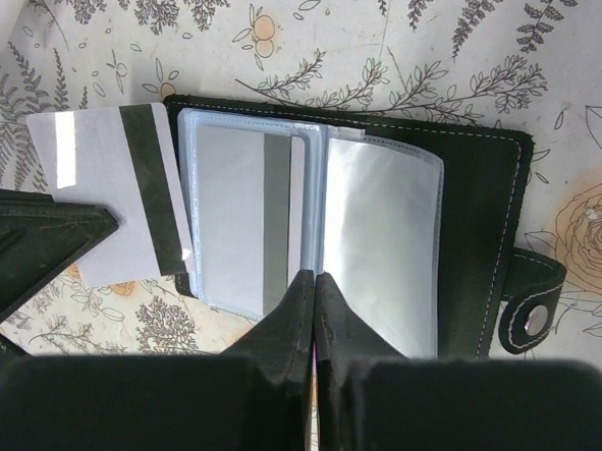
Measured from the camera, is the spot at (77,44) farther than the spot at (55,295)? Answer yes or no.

no

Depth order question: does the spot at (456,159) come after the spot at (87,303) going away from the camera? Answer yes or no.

no

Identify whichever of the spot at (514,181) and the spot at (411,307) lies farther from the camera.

The spot at (411,307) lies farther out.

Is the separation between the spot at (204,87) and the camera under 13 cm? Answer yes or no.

no

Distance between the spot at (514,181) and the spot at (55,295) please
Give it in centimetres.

About 29.7 cm, straight-line.

